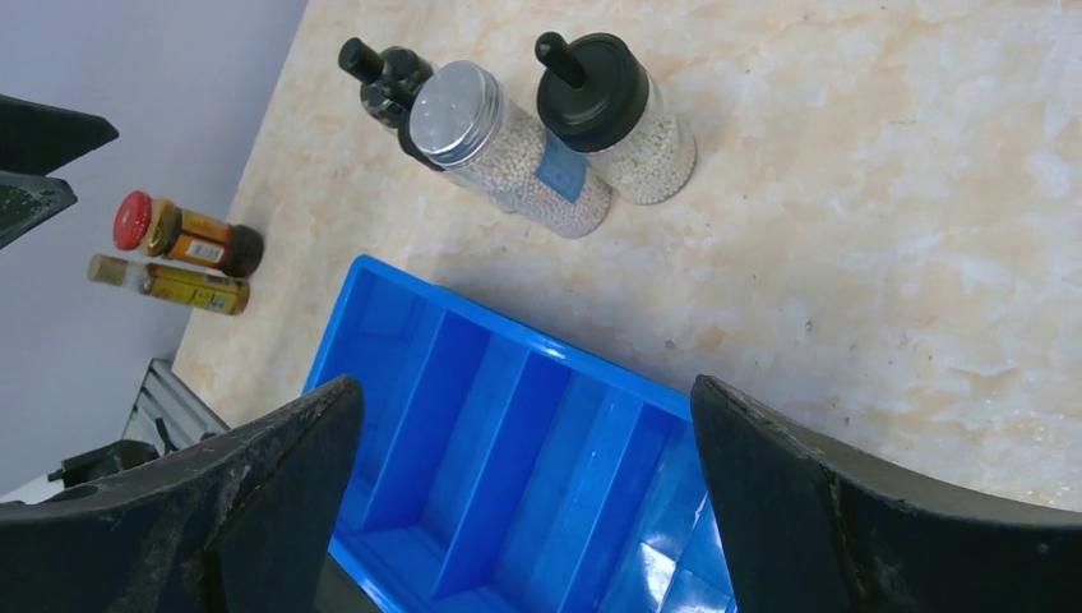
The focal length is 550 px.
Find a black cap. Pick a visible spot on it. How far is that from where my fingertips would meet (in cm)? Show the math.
Where the fingertips would meet: pixel (526, 386), depth ≈ 14.9 cm
Black cap: pixel (595, 82), depth ≈ 30.2 cm
Ahead = object depth − fingertip depth = 30.2 − 14.9 = 15.3 cm
Right of the fingertips ≈ 3.3 cm
Down from the fingertips ≈ -14.5 cm
Straight-line distance = √(ahead² + right² + down²) = √(15.3² + 3.3² + (-14.5)²) = 21.3 cm
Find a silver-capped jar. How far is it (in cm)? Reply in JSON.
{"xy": [475, 133], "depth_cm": 29.6}
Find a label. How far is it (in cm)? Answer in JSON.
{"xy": [208, 293], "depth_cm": 63.0}
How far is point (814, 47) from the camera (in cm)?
35.1
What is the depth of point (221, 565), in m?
0.082
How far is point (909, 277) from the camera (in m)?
0.298
